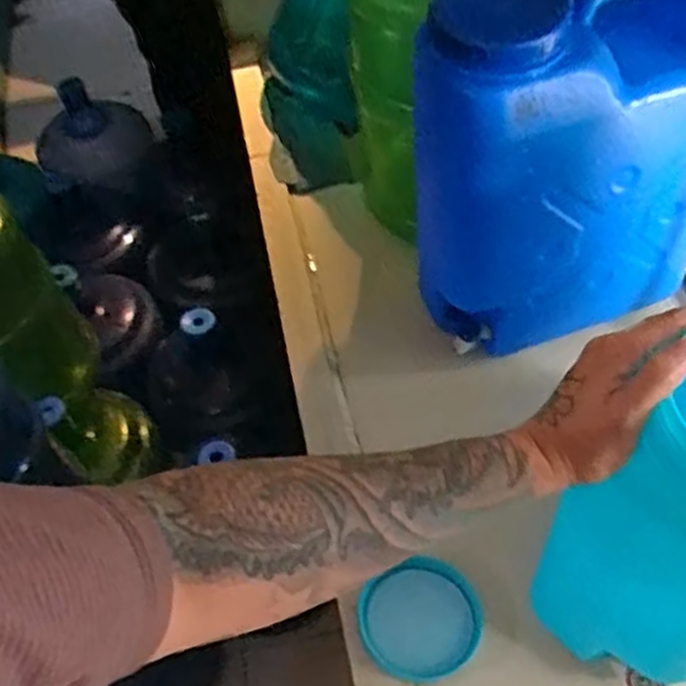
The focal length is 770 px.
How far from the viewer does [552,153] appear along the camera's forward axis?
0.708 meters

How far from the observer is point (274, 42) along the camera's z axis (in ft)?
4.219

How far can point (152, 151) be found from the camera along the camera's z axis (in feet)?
5.838

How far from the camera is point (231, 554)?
375 millimetres

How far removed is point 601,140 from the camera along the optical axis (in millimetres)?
712

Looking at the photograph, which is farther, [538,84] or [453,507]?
[538,84]

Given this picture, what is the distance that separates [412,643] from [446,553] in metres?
0.098

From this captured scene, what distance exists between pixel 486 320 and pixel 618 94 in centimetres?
29.6

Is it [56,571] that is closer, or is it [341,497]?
[56,571]

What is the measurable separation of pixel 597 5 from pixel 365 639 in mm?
630

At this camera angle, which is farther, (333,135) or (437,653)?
(333,135)

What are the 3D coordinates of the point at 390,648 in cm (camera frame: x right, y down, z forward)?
(4.8, 30.4, 74.3)

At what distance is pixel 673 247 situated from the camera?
2.894ft

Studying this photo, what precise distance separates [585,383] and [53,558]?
0.317 meters

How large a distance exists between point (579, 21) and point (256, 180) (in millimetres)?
634

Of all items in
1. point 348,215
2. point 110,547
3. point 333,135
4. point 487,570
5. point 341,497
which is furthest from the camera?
point 333,135

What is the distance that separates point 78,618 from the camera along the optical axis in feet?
0.949

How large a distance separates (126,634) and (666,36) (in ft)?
2.235

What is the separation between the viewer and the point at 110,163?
1.800 m

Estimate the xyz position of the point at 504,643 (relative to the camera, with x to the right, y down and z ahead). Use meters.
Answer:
(0.162, 0.302, 0.743)

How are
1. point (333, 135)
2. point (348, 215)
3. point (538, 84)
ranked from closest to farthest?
point (538, 84)
point (348, 215)
point (333, 135)

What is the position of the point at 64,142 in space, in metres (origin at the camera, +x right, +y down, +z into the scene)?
(-0.610, -0.438, 1.786)

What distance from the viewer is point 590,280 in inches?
34.69
